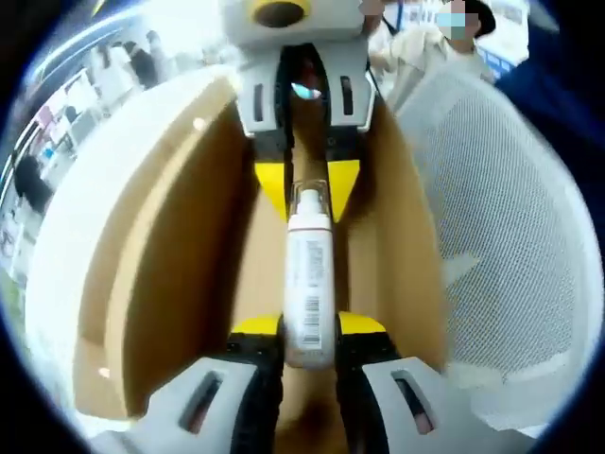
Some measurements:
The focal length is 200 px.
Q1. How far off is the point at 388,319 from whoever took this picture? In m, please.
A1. 0.129 m, roughly.

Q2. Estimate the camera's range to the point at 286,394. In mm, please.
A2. Estimated at 112 mm.

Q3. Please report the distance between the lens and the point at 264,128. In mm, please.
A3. Looks like 117 mm.

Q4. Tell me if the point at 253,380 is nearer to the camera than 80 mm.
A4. yep

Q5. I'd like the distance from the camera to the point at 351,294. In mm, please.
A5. About 152 mm from the camera.

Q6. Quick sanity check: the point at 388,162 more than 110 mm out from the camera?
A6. yep

